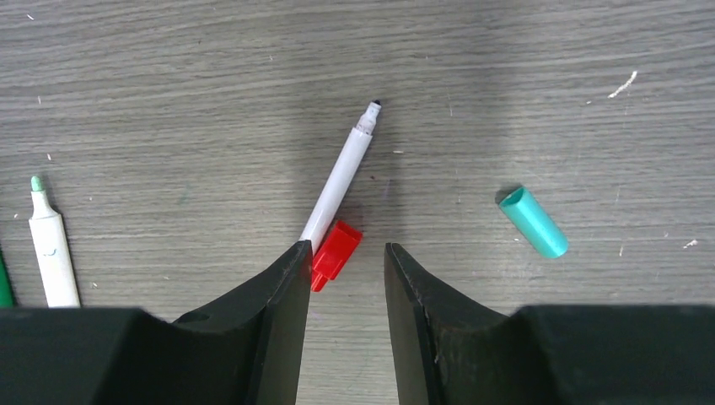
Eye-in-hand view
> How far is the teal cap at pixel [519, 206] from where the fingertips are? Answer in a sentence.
The distance from the fingertips to the teal cap at pixel [519, 206] is 7.1 centimeters.
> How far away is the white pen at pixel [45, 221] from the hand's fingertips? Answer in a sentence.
From the fingertips, the distance to the white pen at pixel [45, 221] comes to 15.5 centimeters.
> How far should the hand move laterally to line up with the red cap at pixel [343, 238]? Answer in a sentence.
In the left-right direction, the red cap at pixel [343, 238] is displaced from the claw by 0.1 centimeters left.
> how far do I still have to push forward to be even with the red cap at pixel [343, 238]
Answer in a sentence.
The forward distance from the fingertips along the tool axis to the red cap at pixel [343, 238] is 0.9 centimeters.
